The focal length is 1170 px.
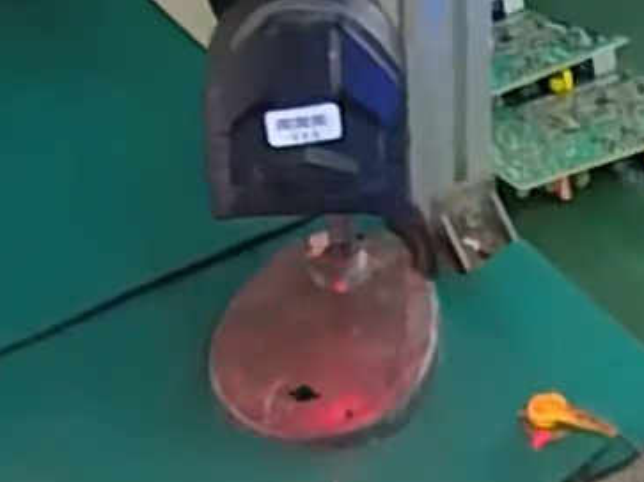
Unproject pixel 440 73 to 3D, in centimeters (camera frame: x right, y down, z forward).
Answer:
(5.9, -8.3, 57.7)

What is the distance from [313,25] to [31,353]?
0.28m

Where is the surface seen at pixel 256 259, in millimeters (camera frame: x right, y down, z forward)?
(-35, 10, 628)

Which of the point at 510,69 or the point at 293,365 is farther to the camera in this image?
the point at 510,69

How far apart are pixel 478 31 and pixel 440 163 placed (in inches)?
2.92

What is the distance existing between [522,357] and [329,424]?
9.8 cm

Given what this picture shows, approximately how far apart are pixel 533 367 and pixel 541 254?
3.19 inches

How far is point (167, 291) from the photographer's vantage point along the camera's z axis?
624 mm

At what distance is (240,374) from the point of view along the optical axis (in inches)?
21.18

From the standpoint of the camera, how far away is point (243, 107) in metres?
0.41

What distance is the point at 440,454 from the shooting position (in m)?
0.51

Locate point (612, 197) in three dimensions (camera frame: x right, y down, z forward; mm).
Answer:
(158, -24, 636)

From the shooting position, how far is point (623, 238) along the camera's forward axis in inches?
24.11

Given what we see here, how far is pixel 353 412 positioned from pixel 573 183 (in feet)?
0.66

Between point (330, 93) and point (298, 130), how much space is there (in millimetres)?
17

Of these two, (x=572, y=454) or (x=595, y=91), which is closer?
(x=572, y=454)

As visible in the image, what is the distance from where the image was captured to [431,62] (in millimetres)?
572

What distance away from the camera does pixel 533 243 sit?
24.12 inches

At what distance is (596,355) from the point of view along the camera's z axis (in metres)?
0.54

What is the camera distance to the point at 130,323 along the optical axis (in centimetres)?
61.1
